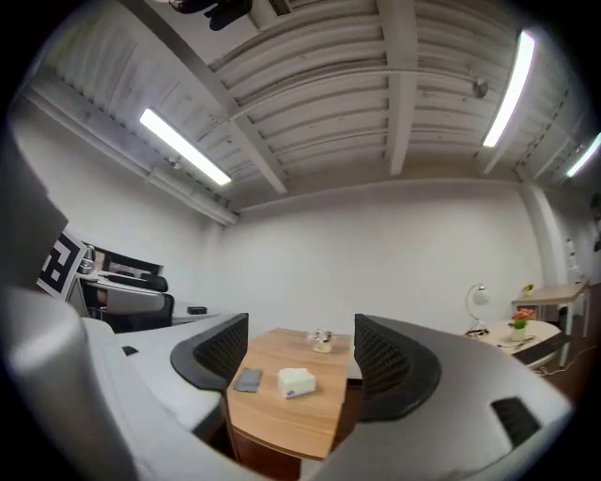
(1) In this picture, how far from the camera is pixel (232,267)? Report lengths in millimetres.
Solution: 2324mm
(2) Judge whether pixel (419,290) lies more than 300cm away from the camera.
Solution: no
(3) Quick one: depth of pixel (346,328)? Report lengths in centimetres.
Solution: 149.6cm
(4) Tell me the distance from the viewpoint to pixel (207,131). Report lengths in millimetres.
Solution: 1291mm
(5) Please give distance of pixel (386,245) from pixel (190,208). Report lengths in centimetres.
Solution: 334.5cm
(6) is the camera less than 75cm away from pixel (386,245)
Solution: no
